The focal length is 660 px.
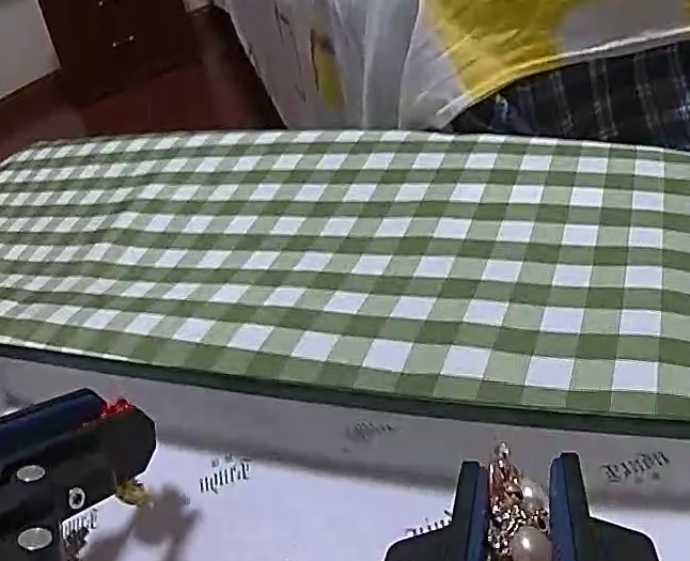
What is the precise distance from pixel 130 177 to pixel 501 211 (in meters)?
0.26

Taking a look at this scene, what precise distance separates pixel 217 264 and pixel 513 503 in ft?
0.76

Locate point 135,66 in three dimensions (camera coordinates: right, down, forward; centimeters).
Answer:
(-72.6, -69.3, 202.5)

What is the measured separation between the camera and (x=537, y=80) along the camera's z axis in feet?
1.24

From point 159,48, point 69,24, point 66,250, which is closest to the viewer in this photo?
point 66,250

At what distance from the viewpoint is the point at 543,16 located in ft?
1.21

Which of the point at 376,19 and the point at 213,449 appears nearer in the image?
the point at 213,449

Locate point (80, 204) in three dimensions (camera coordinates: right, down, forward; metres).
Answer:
(-0.184, -0.052, 0.423)

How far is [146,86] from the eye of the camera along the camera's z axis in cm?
203.1

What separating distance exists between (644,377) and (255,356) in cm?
14.2

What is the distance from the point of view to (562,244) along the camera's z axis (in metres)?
0.27

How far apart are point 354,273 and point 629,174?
14.3 cm

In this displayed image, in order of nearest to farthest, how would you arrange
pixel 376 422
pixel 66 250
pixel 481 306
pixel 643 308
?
pixel 376 422, pixel 643 308, pixel 481 306, pixel 66 250

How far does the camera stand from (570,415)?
15.0cm

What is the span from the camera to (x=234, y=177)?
386 millimetres

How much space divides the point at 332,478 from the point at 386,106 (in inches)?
11.24

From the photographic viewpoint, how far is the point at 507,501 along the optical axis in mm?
116

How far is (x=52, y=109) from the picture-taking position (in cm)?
215.9

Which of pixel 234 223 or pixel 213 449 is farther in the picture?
pixel 234 223

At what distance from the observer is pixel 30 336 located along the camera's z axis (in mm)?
299

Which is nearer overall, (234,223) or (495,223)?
(495,223)

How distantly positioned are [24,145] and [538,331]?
2.16m

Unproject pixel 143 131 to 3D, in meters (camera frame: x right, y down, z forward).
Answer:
(-0.580, -0.409, 1.754)
